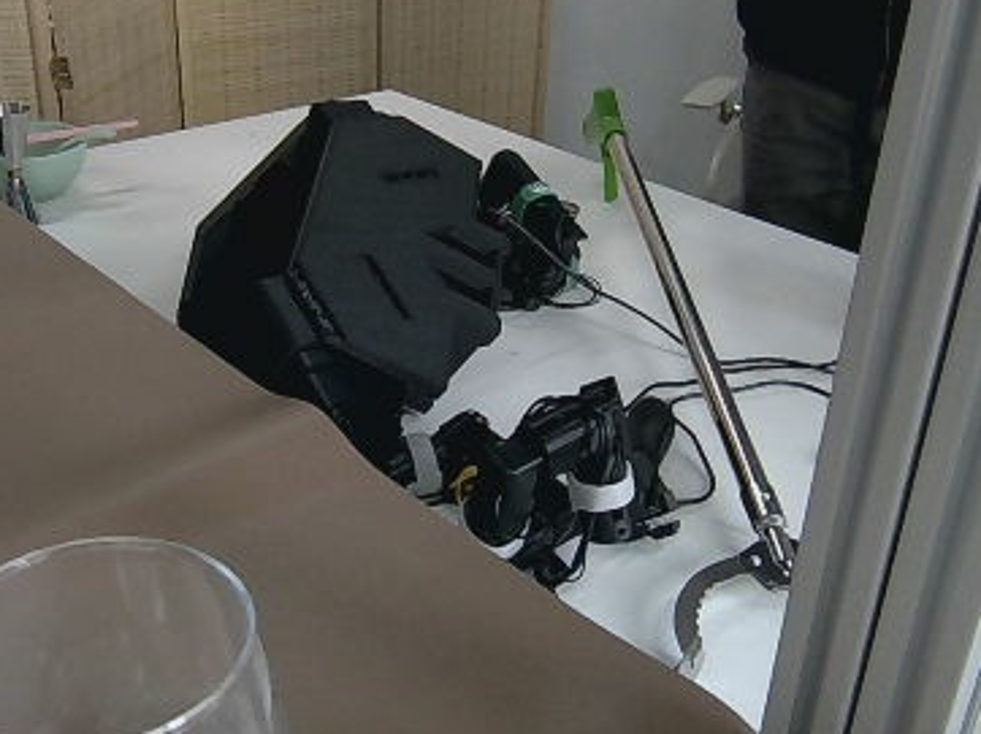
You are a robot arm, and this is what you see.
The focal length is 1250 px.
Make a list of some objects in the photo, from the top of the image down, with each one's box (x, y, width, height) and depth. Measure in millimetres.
1. green metal reacher grabber: [583, 89, 214, 585], 742 mm
2. black plastic device: [176, 100, 331, 379], 812 mm
3. black cable bundle: [477, 149, 108, 160], 1054 mm

